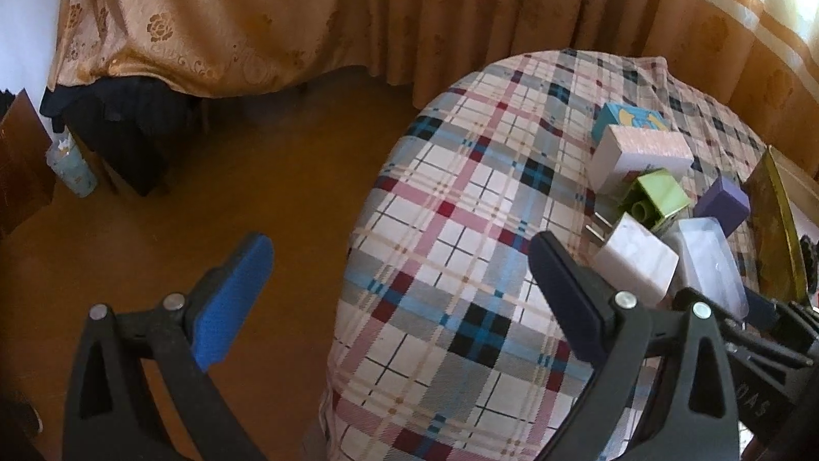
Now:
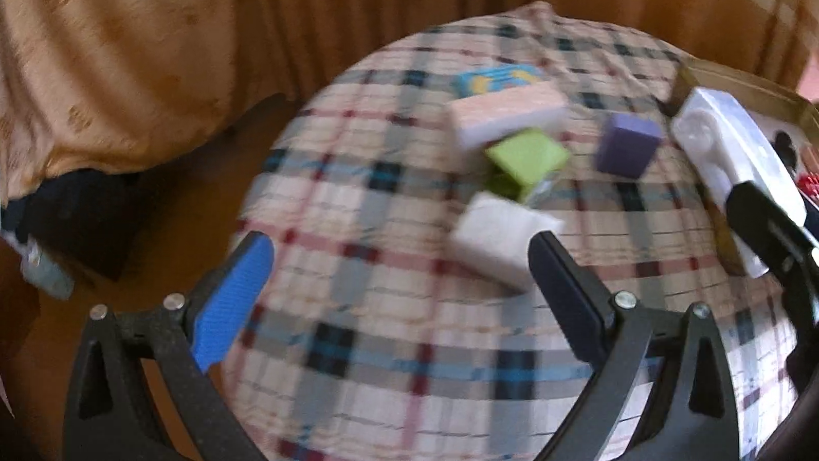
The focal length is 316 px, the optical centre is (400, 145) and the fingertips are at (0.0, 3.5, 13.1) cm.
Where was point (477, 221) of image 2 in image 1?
[623, 238]
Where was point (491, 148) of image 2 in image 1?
[637, 177]
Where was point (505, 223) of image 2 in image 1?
[643, 246]
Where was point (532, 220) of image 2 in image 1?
[662, 249]
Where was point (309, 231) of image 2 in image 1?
[466, 209]
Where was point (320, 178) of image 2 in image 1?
[478, 159]
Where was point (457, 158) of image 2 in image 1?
[601, 178]
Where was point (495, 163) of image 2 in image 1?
[643, 191]
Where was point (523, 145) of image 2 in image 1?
[661, 182]
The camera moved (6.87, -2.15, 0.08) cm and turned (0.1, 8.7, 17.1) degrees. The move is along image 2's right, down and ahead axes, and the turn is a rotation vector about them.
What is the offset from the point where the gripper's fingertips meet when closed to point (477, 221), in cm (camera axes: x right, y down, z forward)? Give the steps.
Match in image 1: (623, 238)
Lens distortion: too large to triangulate
Estimated depth ≈ 14.7 cm
Right of the camera ≈ 3.8 cm
Down from the camera ≈ 3.7 cm
Offset = (right, down, depth) − fingertips = (3.8, 3.7, 14.7) − (0.0, 3.5, 13.1) = (3.8, 0.2, 1.6) cm
Between the fingers? maybe
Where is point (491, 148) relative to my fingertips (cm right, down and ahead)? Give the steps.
Match in image 1: (637, 177)
Lens distortion: too large to triangulate
Estimated depth ≈ 18.0 cm
Right of the camera = (x − centre x) × depth ÷ focal length = (491 − 400) × 18.0 ÷ 316 = 5.2 cm
Down from the camera = (y − centre y) × depth ÷ focal length = (148 − 145) × 18.0 ÷ 316 = 0.2 cm
Offset = (right, down, depth) − fingertips = (5.2, 0.2, 18.0) − (0.0, 3.5, 13.1) = (5.2, -3.3, 4.9) cm
Between the fingers? no
